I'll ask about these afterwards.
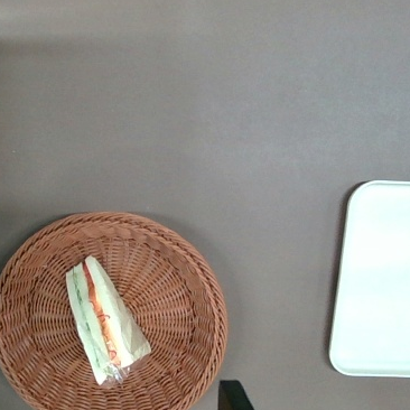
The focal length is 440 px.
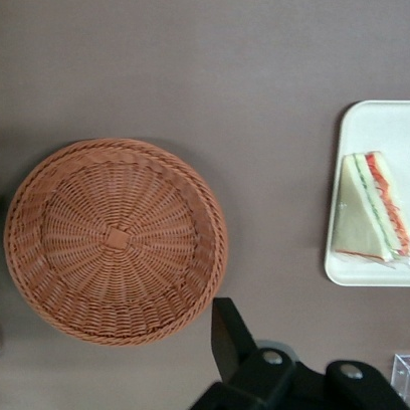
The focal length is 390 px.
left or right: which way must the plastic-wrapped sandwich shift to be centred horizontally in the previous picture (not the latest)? right
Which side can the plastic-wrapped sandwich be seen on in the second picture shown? right
